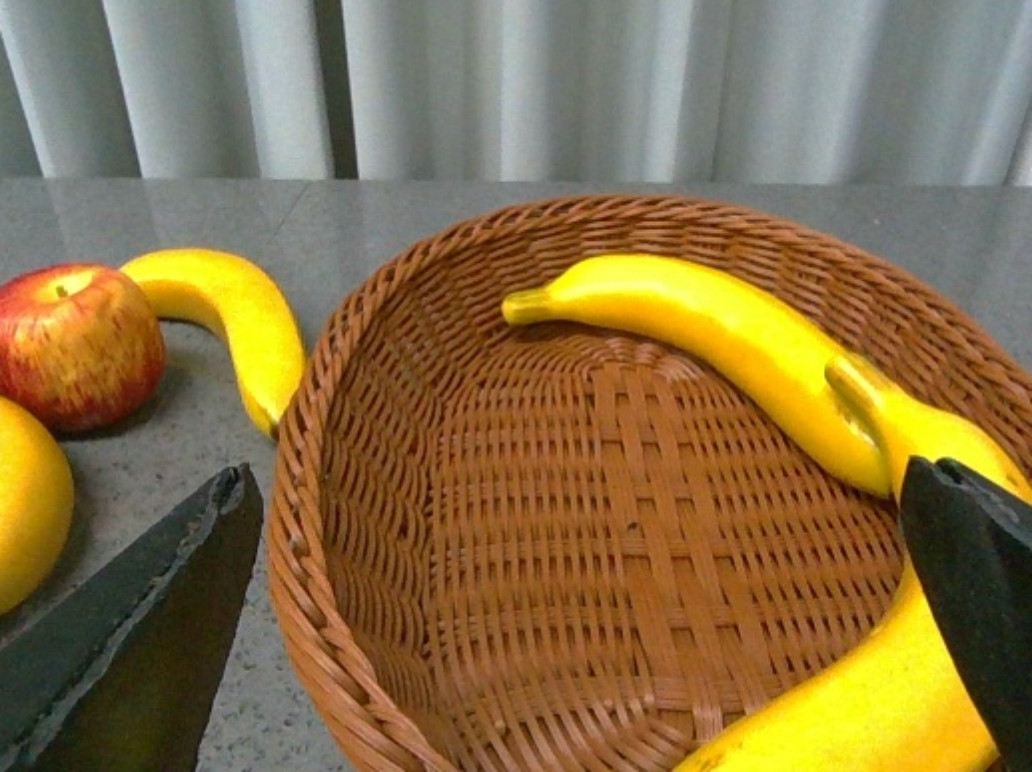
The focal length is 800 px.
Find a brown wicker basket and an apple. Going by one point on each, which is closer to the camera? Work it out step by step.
Brown wicker basket: at (555, 553), depth ≈ 27.9 cm
Apple: at (66, 332), depth ≈ 32.8 cm
Comparison: 27.9 < 32.8
Answer: brown wicker basket
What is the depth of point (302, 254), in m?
0.515
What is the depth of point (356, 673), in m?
0.175
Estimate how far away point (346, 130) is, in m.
0.629
